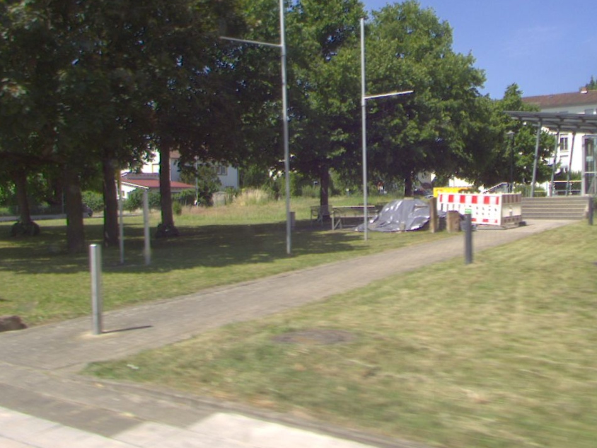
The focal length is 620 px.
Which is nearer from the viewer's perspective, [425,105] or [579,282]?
[579,282]

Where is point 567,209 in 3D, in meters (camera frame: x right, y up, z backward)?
(10.73, 0.54, -23.95)

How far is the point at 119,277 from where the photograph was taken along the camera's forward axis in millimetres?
10580

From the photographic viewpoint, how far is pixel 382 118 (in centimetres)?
3381

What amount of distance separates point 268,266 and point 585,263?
5594 millimetres

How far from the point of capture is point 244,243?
1852 cm

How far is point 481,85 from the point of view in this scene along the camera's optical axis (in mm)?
40695

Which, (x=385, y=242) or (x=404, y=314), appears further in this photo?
(x=385, y=242)

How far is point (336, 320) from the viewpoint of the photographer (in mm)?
6589

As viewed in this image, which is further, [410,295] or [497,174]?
[497,174]

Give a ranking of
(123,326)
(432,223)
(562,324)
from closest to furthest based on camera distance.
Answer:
1. (562,324)
2. (123,326)
3. (432,223)

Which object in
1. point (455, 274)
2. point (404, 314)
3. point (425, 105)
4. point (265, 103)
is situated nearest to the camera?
point (404, 314)

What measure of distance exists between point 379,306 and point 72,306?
155 inches

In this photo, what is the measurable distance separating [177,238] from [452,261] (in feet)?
43.0

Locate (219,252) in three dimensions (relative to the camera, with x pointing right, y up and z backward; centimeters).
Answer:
(-192, -68, -1555)

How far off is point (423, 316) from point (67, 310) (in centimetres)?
448

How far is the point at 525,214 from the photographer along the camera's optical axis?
81.0ft

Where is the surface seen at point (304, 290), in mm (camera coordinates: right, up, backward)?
(109, -929, -9041)

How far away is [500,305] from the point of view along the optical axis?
22.3ft

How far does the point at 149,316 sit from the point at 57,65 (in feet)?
20.6

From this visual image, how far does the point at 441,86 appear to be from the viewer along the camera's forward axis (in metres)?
37.5

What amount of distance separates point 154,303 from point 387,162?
26838 mm

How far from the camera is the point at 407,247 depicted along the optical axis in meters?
14.9
